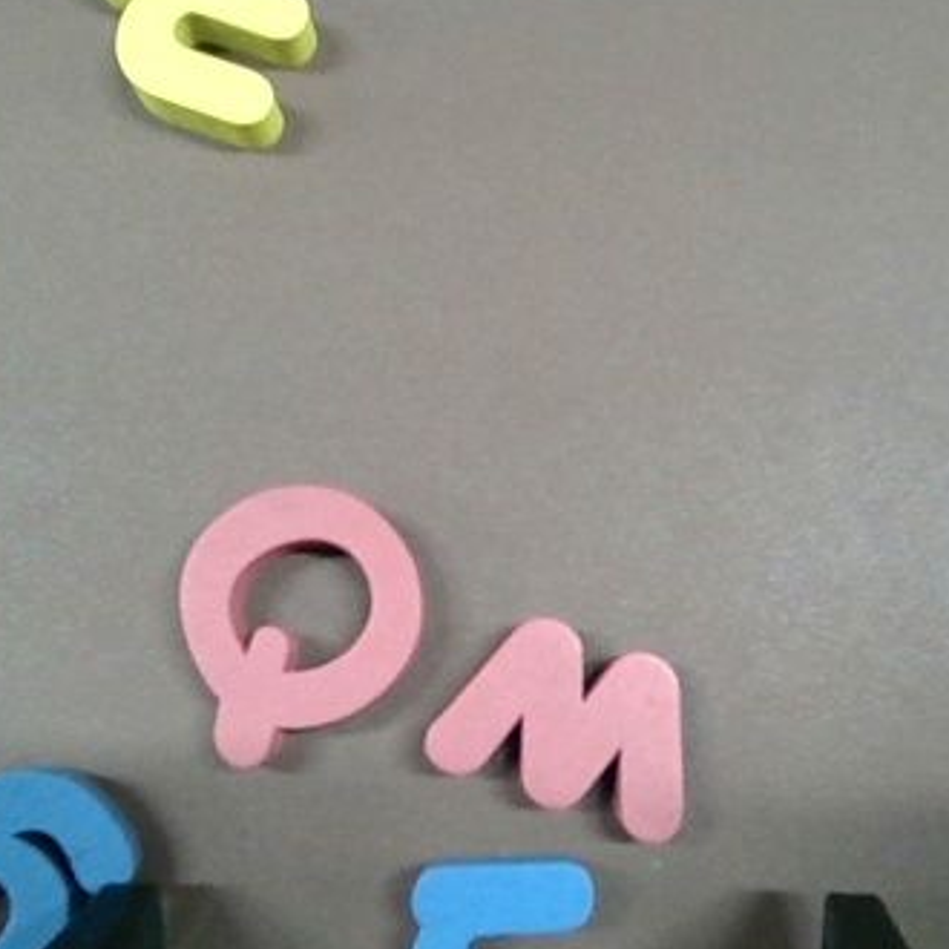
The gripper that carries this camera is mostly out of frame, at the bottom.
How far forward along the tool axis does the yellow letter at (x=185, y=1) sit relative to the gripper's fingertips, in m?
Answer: ~0.008 meters.
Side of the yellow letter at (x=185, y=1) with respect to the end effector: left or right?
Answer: Left.
